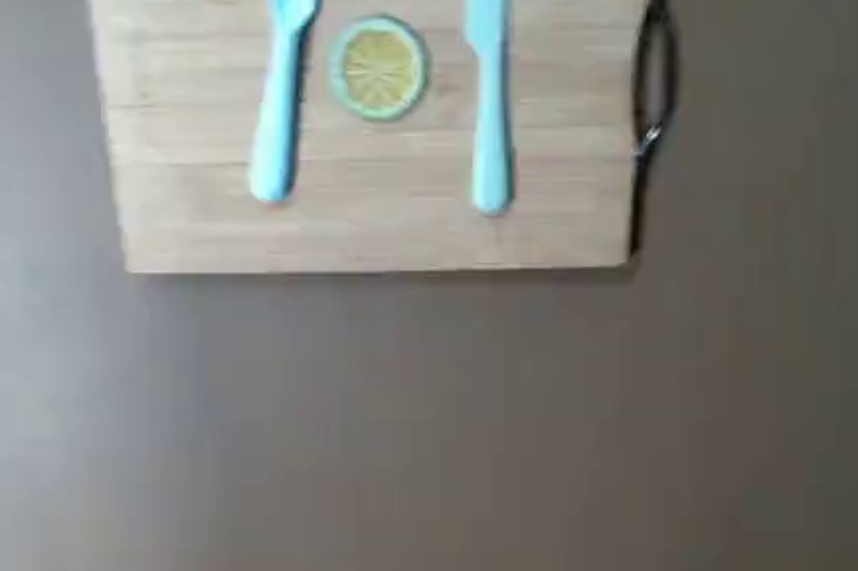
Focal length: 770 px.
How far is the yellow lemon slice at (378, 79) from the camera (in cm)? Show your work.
True span ≈ 6.0 cm
Edge pixels: (378, 16), (378, 119)
Span in the image = 119 - 16 = 103 px
Depth = focal length * true span / span in the image = 770 * 6.0 / 103 = 44.9 cm
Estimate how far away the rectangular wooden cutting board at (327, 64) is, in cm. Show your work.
True span ≈ 32.9 cm
Edge pixels: (99, 70), (631, 58)
Span in the image = sqrt((631 - 99)^2 + (70 - 58)^2) = 532 px
Depth = focal length * true span / span in the image = 770 * 32.9 / 532 = 47.6 cm
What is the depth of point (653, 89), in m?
0.480
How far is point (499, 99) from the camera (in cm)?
47.4
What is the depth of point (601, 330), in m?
0.533
